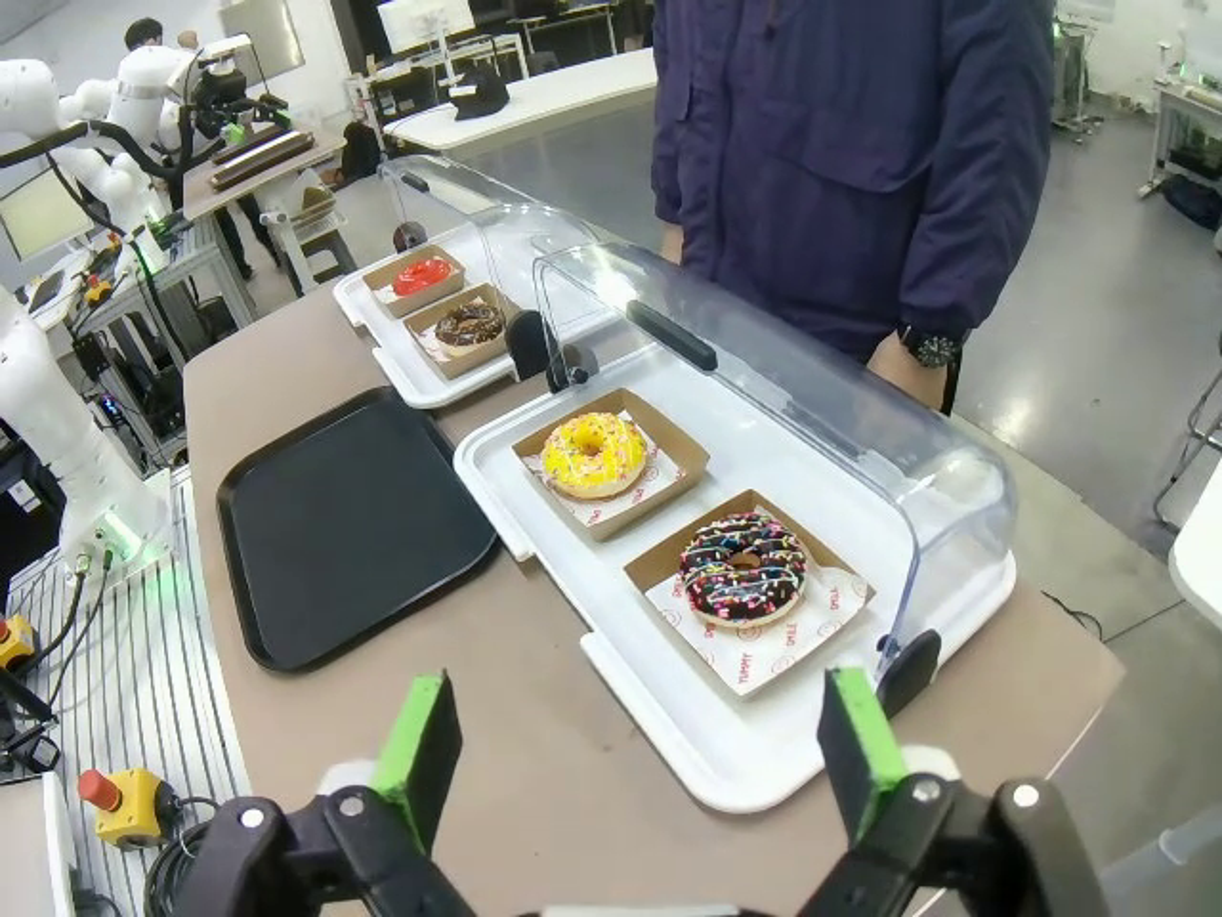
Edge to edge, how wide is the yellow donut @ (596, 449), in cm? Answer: I'd put it at 8.9 cm.
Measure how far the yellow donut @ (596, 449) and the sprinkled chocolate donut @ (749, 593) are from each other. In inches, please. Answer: My estimate is 8.2 in.
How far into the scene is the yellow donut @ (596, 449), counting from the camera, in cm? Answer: Looks like 60.3 cm.
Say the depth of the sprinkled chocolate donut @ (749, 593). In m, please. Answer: Close to 0.451 m.
